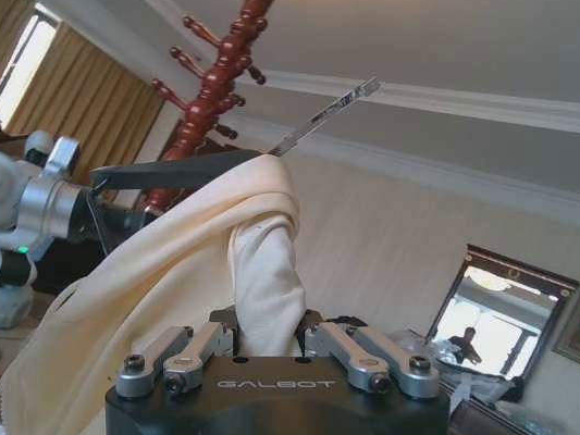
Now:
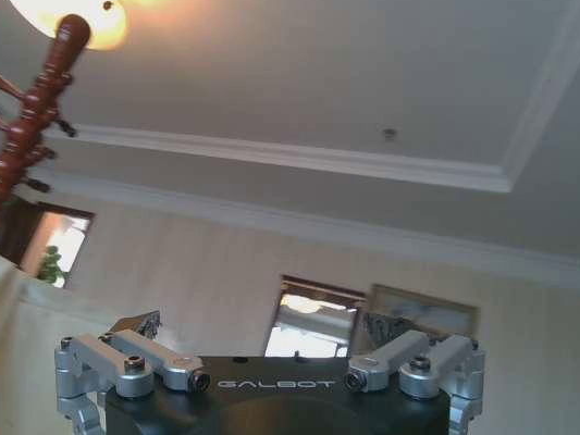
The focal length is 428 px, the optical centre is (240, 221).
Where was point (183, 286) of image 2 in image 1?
[354, 241]
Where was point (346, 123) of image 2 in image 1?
out of view
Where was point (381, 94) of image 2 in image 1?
out of view
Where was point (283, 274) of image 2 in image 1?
[468, 243]
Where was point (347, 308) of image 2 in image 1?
[546, 294]
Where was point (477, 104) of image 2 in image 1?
out of view
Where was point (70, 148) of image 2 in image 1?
[259, 95]
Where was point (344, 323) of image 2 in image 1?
[542, 310]
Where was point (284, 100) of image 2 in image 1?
[503, 40]
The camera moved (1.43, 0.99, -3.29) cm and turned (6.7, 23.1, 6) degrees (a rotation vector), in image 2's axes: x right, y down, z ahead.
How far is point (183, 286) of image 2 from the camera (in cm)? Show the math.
Match in image 1: (354, 241)
Lens distortion: small
Without the rotation = (354, 241) rotated by (-6.7, -23.1, -6) degrees = (183, 288)
Disparity in y = 288 - 286 = 2 px, too small to triangulate
Depth by eye ≈ 420.6 cm
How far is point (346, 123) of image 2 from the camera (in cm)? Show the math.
Match in image 1: out of view, so can't triangulate
Depth by eye ≈ 266.1 cm
